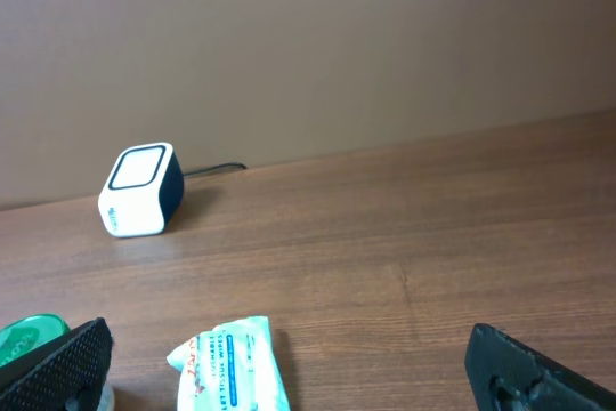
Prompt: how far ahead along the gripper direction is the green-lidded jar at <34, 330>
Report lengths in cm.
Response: 11.2 cm

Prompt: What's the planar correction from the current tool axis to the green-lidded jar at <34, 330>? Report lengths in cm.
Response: Left: 16.8 cm / down: 10.5 cm

